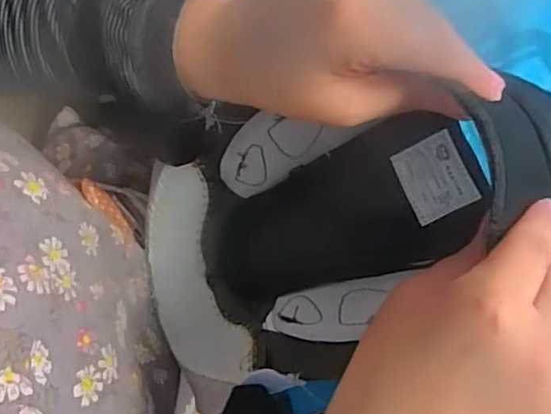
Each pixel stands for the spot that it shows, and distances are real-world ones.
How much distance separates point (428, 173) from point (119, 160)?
35.8cm

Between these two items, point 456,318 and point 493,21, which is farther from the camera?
point 493,21

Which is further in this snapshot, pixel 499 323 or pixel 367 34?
pixel 367 34

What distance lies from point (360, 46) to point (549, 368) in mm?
140

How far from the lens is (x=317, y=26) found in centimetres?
24.1

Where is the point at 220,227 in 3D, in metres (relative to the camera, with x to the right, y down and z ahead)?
(-0.038, 0.014, 0.402)

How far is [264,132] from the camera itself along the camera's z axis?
369 millimetres

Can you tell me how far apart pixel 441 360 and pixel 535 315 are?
0.04 m

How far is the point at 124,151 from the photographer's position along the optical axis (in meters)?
0.60

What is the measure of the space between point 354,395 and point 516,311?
0.07 metres

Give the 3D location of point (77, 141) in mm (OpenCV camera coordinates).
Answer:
(-201, -67, 587)

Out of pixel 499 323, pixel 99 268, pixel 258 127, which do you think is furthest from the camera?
pixel 258 127

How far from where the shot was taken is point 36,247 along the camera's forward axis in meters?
0.28

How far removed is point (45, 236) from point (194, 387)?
5.10 inches

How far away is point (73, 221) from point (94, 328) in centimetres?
6.0

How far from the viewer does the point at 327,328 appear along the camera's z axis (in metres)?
0.33

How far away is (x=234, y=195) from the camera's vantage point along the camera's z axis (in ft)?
1.30

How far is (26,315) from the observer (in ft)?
0.84

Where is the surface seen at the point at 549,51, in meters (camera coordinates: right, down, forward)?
(0.203, -0.115, 0.433)

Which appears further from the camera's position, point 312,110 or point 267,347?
point 267,347

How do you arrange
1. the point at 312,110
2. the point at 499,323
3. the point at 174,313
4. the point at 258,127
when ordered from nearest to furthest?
1. the point at 499,323
2. the point at 312,110
3. the point at 258,127
4. the point at 174,313

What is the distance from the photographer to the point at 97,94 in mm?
347

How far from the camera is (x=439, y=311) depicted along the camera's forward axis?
0.709ft
